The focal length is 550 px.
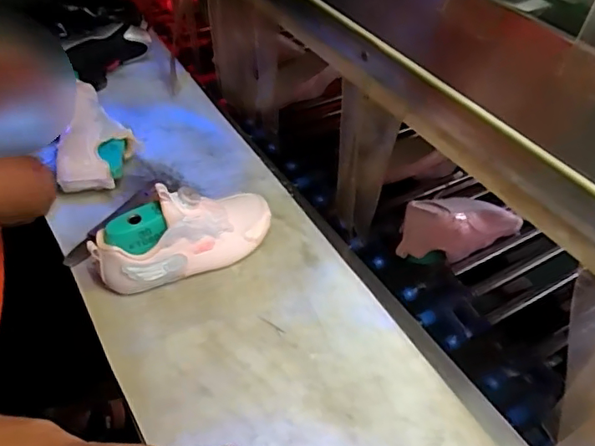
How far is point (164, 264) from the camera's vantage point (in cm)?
56.8

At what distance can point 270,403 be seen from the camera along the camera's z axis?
50.4cm

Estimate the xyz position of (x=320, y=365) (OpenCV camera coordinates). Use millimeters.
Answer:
(22, 138, 531)

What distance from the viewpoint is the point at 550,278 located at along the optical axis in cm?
69.9

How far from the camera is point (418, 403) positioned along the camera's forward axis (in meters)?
0.506

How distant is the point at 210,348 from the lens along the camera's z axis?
0.540 m

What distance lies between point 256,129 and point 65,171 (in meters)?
0.341

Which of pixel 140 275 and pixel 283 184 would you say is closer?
pixel 140 275

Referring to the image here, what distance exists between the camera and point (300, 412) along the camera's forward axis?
497mm

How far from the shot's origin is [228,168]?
756 millimetres

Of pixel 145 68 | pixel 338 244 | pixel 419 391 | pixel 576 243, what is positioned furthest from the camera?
pixel 145 68

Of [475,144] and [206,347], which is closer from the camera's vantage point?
[475,144]

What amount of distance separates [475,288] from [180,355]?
1.200ft

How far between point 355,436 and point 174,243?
0.258m

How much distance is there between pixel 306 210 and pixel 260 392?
269 mm

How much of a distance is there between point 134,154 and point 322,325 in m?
0.355

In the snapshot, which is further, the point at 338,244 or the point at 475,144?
the point at 338,244

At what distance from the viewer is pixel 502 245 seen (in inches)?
28.81

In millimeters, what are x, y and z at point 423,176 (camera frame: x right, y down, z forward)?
(185, -68, 807)

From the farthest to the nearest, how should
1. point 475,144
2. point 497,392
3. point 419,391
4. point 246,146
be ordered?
point 246,146
point 497,392
point 419,391
point 475,144

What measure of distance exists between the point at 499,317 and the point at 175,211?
1.294 ft

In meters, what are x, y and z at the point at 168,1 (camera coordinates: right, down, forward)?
(-0.294, -0.505, 1.248)

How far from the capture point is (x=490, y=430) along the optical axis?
0.507 meters
